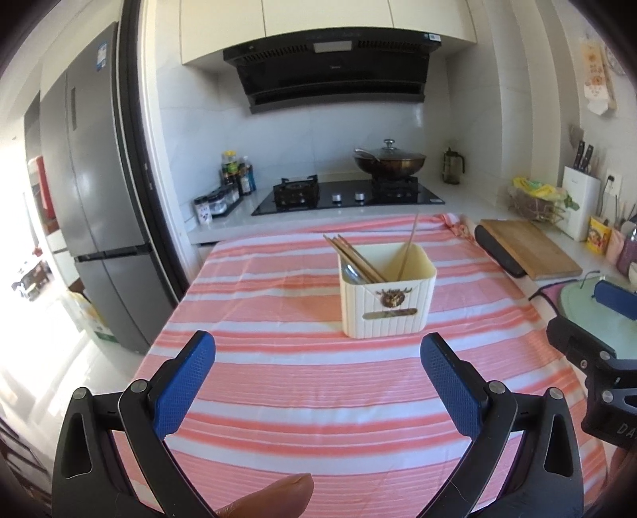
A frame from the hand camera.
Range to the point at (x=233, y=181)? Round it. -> 46 inches.
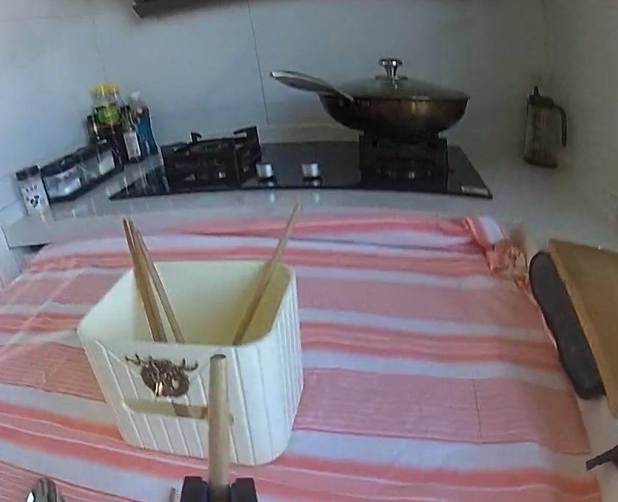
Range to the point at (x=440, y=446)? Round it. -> 14 inches.
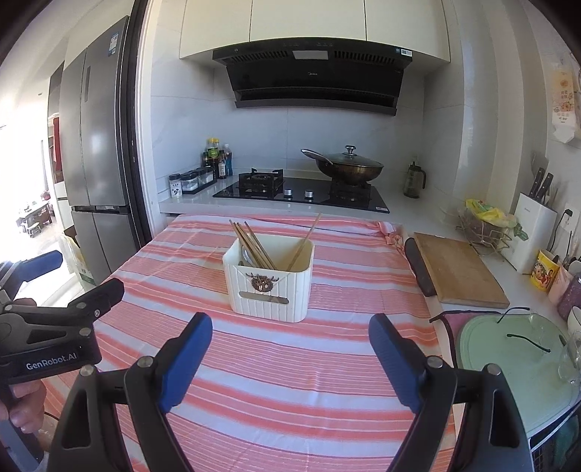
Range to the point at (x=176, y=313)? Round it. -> 17 inches.
